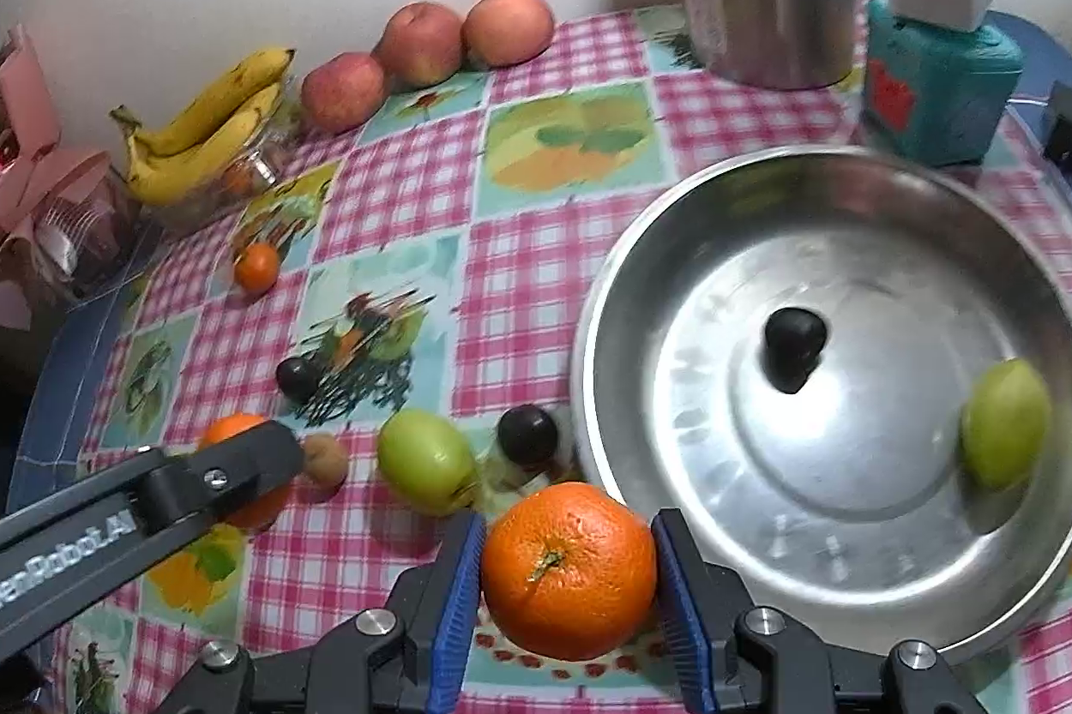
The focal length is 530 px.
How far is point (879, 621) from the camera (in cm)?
15.2
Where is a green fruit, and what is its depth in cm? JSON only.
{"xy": [424, 455], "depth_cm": 20.2}
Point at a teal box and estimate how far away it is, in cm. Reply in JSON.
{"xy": [939, 87], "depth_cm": 18.5}
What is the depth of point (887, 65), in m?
0.21
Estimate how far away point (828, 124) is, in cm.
26.6
